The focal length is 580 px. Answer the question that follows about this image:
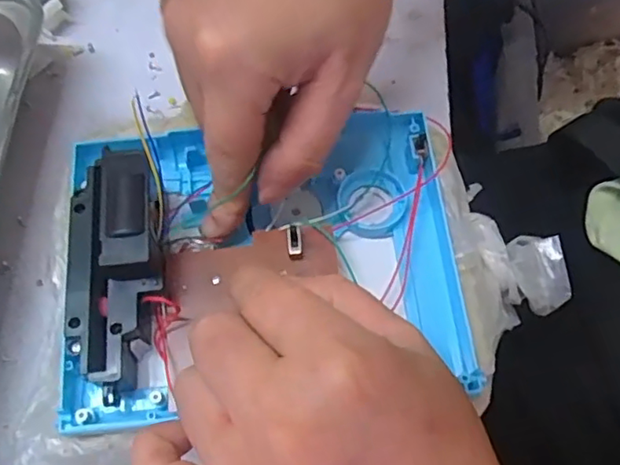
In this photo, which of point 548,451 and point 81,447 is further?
point 548,451

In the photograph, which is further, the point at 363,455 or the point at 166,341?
the point at 166,341

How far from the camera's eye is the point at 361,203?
271 millimetres

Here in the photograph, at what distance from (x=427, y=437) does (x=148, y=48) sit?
0.276 m

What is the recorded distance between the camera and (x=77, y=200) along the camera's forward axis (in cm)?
24.1

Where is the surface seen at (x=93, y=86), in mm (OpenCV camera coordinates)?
(-124, -83, 335)

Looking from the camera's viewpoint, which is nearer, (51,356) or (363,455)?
(363,455)

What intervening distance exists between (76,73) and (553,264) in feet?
0.897

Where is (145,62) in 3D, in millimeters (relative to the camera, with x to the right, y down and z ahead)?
(-95, -97, 341)

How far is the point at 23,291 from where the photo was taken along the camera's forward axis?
278 millimetres

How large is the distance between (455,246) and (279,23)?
0.120m

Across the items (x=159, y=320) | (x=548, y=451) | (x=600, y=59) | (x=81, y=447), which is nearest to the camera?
(x=81, y=447)

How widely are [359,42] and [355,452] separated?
0.139 metres

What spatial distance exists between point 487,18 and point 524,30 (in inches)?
12.57

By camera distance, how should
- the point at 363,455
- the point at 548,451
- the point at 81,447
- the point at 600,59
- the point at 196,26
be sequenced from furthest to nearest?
1. the point at 600,59
2. the point at 548,451
3. the point at 81,447
4. the point at 196,26
5. the point at 363,455

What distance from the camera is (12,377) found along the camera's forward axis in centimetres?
25.9

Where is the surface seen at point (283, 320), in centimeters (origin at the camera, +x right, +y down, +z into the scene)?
(-0.8, 2.7, 17.3)

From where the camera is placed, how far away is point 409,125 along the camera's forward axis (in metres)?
0.274

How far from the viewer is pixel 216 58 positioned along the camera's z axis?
19.2cm

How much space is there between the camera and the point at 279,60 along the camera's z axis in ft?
0.647

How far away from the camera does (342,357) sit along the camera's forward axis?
157 millimetres

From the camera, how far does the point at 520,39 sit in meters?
0.728

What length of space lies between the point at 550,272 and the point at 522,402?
0.402 ft
